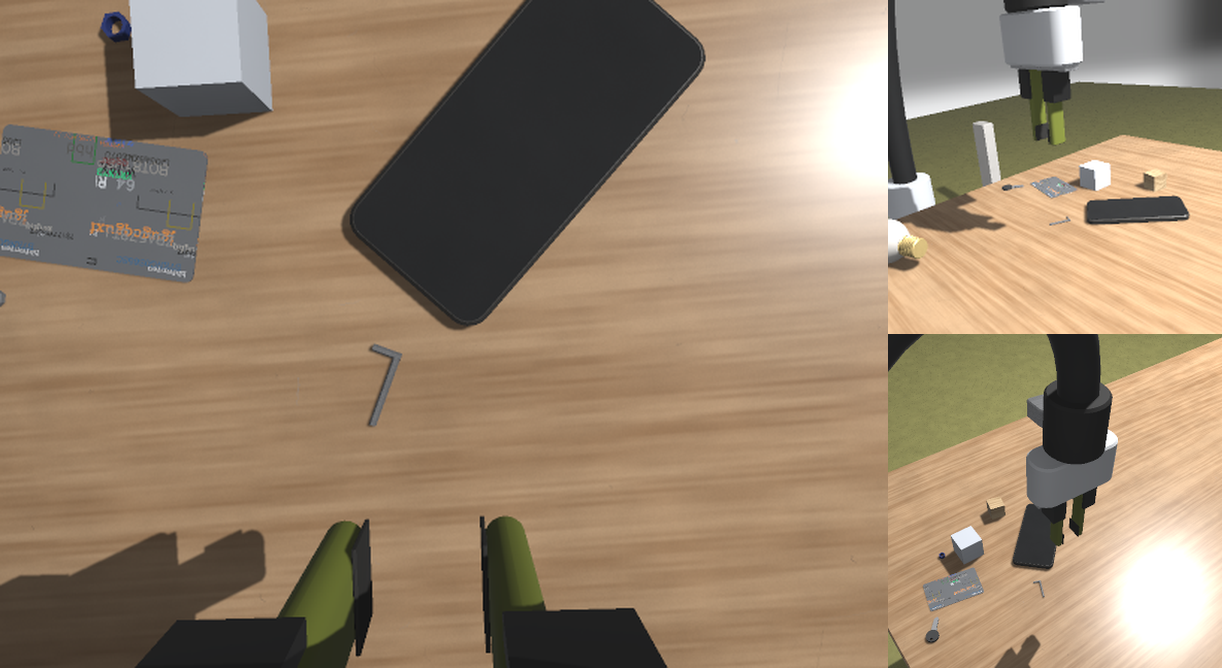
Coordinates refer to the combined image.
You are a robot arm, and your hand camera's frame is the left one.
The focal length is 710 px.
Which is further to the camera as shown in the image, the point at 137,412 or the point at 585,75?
the point at 137,412

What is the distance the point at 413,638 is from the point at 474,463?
3.09 inches

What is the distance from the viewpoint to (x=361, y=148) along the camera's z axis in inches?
11.36

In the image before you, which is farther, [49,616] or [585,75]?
[49,616]

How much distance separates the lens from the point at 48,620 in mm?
302

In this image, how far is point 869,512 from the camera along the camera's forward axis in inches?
11.24

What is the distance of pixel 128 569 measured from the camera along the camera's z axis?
30.0 centimetres

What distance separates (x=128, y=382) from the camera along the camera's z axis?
11.68 inches

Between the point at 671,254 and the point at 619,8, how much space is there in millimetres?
96

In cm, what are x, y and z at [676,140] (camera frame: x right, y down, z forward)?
(9.3, -7.7, 28.3)

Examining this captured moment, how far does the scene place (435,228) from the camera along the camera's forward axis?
28.0 cm

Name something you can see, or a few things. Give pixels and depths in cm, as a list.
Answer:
- hex key (387, 380): 28.9 cm
- nut (111, 22): 28.9 cm
- block (200, 48): 25.2 cm
- card (99, 203): 29.3 cm
- phone (525, 141): 27.7 cm

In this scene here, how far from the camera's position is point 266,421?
0.295 m

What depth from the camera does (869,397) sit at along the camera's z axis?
0.284m

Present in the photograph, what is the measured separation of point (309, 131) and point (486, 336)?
4.34 inches

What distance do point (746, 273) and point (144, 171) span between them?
9.75 inches

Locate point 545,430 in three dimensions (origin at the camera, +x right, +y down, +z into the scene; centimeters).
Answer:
(4.2, 4.0, 29.0)
